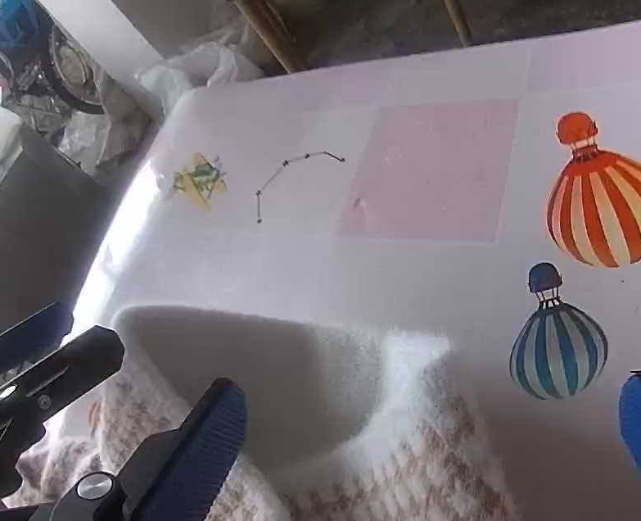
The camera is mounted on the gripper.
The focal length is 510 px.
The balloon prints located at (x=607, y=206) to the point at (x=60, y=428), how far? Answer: The Euclidean distance from the balloon prints located at (x=607, y=206) to the point at (x=60, y=428) measures 41.3 cm.
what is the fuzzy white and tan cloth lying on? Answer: it's lying on a white and pink surface with balloon prints.
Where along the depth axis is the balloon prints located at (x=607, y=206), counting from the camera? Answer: The distance between the lens and the balloon prints located at (x=607, y=206) is 20.5 cm.
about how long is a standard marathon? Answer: about 42.2 km, or 26.2 miles
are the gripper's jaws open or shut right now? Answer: the gripper is open, with a gap between its two jaws.
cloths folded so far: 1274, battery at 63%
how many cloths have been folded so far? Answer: 1274 cloths
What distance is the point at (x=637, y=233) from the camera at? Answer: The point at (x=637, y=233) is at a depth of 19.0 cm.
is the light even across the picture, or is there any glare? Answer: uneven, with bright glare on the left edge of the surface
